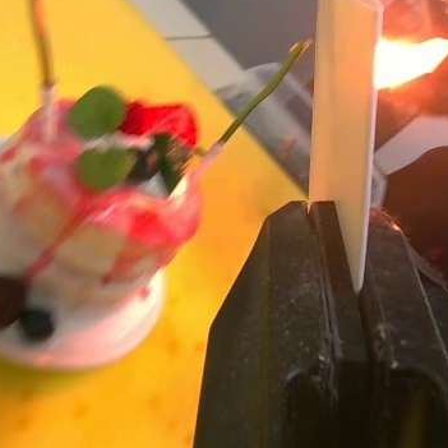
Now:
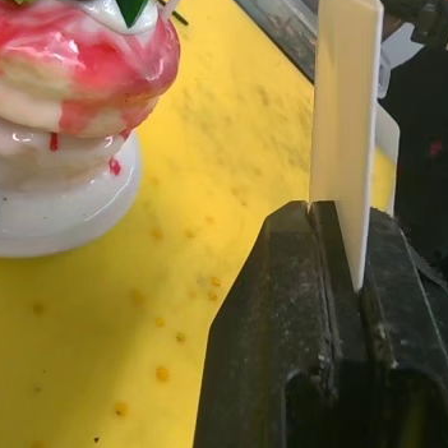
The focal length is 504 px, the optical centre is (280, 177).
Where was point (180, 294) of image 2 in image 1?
[190, 400]
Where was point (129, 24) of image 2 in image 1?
[167, 196]
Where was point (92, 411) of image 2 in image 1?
out of view
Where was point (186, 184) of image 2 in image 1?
[199, 302]
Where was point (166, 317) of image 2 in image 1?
[177, 420]
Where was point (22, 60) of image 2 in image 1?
[93, 228]
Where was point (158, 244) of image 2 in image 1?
[174, 356]
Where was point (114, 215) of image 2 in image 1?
[141, 333]
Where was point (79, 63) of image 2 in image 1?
[131, 228]
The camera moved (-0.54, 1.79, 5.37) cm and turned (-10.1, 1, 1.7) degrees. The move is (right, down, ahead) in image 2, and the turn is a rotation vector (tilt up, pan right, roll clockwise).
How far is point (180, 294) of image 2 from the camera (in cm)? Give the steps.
Same point in image 1: (190, 400)
Lens distortion: small
Corrected for the turn = (190, 400) rotated by (10.1, -1, -1.7) degrees = (191, 303)
Parallax in x = 191 - 180 = 11 px
Pixels from centre = 191 - 280 = -89 px
Depth = (focal length * move right - pixels from centre * move ahead) / parallax = (504 * (-0.54) - (-89) * 5.37) / 11 = (-272.16 - (-477.93)) / 11 = 205.77 / 11 = 18.7 cm
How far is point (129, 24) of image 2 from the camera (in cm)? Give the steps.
Same point in image 1: (167, 196)
Lens distortion: small
Corrected for the turn = (167, 196) rotated by (10.1, -1, -1.7) degrees = (156, 110)
Parallax in y = 110 - 24 = 86 px
Pixels from centre = 110 - 177 = -67 px
Depth = (focal length * move down - pixels from centre * move ahead) / parallax = (504 * 1.79 - (-67) * 5.37) / 86 = (902.16 - (-359.79)) / 86 = 1261.95 / 86 = 14.7 cm
